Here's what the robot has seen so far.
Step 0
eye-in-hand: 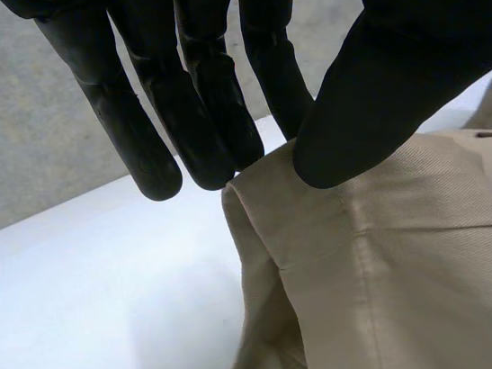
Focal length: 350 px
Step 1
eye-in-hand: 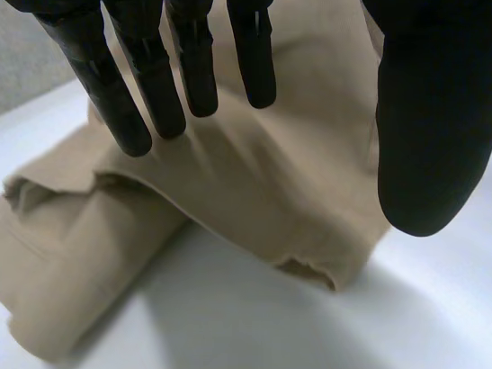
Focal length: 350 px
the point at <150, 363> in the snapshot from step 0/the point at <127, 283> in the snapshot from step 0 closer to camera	the point at <150, 363> in the snapshot from step 0
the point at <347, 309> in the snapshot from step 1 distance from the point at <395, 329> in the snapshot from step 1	34 mm
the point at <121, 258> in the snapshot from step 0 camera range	481 mm
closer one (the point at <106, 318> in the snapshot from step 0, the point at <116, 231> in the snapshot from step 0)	the point at <106, 318> in the snapshot from step 0
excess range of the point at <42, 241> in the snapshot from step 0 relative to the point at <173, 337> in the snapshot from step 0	219 mm
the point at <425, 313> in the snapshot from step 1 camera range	245 mm
